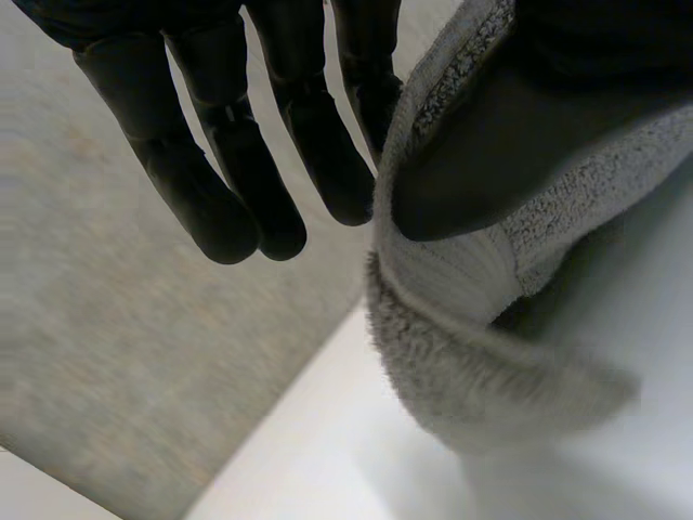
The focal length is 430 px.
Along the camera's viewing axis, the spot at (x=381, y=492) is 0.32 meters out.
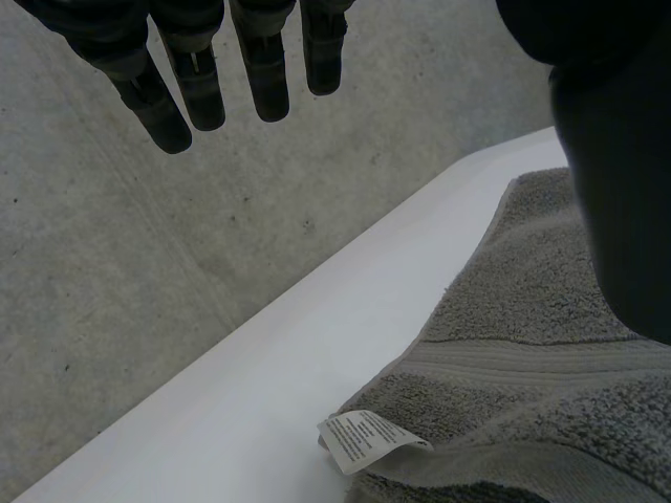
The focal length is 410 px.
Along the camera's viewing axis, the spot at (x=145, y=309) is 0.60 meters out.
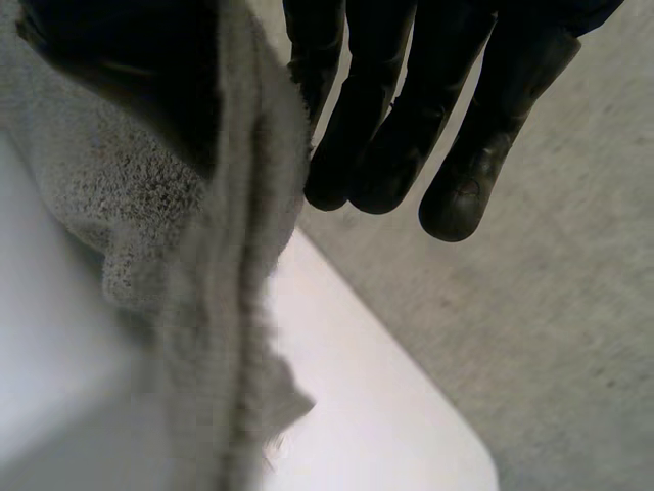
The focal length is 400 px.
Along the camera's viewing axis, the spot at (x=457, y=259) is 0.62 meters out.
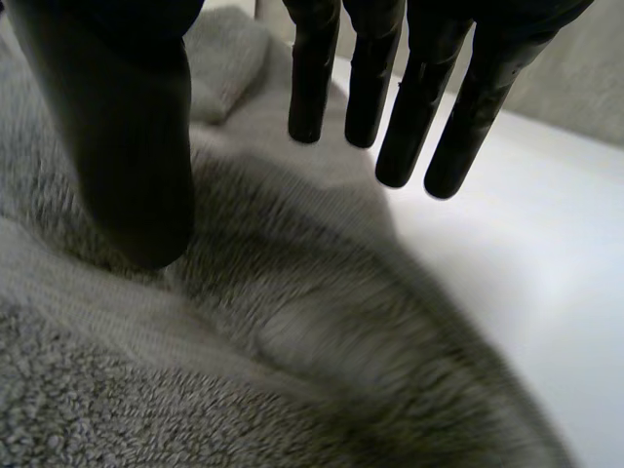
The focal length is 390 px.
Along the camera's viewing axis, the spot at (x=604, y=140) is 0.48 meters out.
